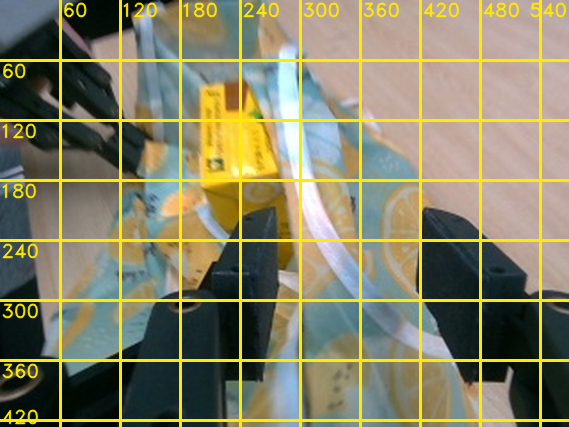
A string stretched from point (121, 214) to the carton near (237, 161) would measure 13.9cm.
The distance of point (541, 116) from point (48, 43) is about 35.5cm.
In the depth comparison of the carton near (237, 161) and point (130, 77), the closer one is the carton near (237, 161).
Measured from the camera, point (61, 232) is 27.7cm away.
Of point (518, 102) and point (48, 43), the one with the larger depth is point (518, 102).
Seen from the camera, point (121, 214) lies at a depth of 25.7cm.
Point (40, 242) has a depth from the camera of 27.3cm.
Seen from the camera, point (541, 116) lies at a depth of 29.8cm.
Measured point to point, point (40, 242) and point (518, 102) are 38.2cm apart.
